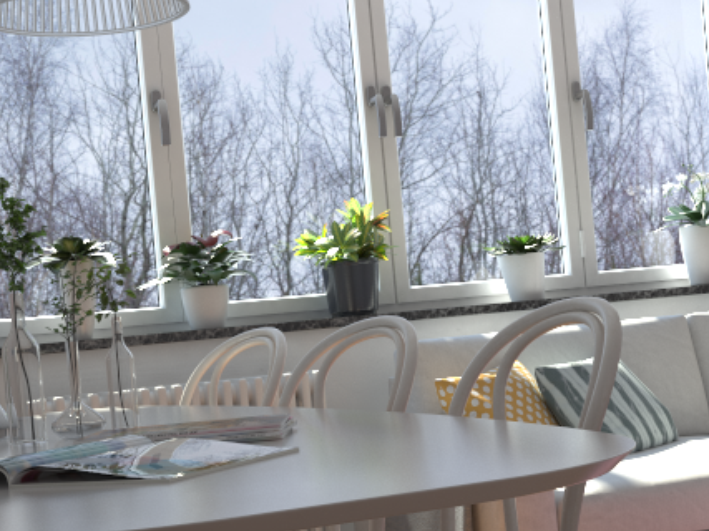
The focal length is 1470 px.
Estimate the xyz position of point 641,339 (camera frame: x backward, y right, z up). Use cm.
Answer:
(-474, 93, -24)

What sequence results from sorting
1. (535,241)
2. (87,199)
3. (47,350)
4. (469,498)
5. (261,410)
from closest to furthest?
(469,498) → (261,410) → (47,350) → (87,199) → (535,241)

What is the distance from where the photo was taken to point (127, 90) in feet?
15.6

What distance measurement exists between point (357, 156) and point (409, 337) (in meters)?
2.64

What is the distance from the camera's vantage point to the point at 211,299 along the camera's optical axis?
4.56 meters

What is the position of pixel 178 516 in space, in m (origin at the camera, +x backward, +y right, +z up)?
(-1.16, -0.14, -0.20)

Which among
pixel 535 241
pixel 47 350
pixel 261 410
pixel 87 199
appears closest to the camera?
pixel 261 410

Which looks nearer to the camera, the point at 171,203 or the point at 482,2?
the point at 171,203

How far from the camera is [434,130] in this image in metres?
5.18

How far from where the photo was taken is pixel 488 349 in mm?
2133

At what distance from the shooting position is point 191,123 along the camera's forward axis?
4832 mm

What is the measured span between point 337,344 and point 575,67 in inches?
116

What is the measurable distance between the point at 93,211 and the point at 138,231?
0.16 meters

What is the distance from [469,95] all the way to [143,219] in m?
1.28

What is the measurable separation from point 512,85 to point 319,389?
9.38ft

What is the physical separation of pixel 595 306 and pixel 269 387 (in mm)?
1144

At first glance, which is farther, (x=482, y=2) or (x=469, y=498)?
(x=482, y=2)

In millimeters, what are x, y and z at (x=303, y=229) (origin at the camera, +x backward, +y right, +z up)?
(-4961, -173, 119)

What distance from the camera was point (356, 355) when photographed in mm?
4725

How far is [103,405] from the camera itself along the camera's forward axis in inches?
166

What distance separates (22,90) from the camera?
15.2 feet

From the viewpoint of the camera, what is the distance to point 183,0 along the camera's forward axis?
2025mm

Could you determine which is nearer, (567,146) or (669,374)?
(669,374)
